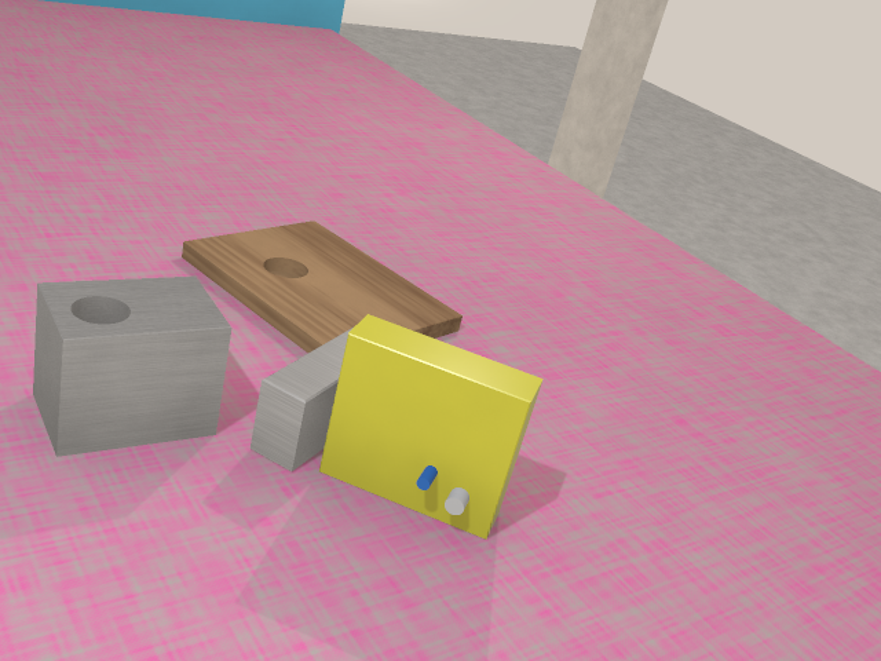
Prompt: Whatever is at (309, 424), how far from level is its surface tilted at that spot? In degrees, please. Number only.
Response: 90

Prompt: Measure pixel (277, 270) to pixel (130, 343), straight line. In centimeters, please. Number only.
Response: 19.6

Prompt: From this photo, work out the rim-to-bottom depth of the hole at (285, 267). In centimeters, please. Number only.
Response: 0.9

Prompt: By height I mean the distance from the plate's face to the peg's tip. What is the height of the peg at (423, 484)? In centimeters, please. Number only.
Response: 1.0

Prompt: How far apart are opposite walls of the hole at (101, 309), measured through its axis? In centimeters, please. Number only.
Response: 2.2

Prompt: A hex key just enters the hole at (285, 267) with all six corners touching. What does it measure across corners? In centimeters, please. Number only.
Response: 2.5

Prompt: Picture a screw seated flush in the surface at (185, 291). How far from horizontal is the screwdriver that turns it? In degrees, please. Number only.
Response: 90

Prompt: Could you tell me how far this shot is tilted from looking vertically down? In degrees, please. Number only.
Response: 63

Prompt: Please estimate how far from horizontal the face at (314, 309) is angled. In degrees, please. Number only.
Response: 0

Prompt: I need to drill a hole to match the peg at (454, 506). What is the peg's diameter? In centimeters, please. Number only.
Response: 0.8

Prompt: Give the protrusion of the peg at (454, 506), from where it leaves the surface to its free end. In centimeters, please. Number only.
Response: 0.8

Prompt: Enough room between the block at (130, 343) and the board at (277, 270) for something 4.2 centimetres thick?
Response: yes

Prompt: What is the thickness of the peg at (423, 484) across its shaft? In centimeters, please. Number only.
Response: 0.6

